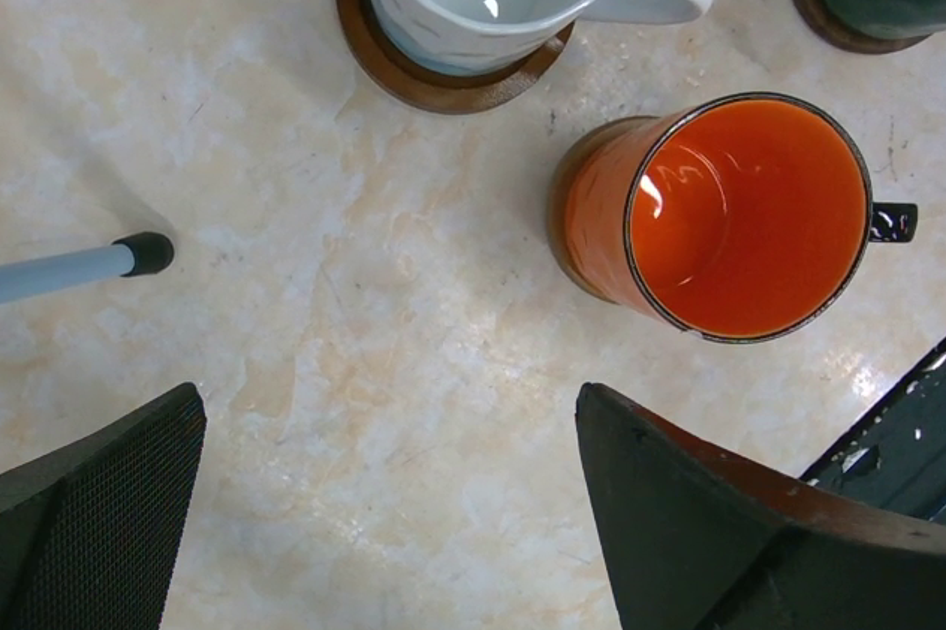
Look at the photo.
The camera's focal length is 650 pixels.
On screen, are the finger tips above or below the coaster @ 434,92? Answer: Below.
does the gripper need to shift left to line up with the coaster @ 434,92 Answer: Nope.
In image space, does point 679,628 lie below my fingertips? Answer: Yep.
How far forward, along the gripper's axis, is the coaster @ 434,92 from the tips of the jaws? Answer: 18.4 centimeters.
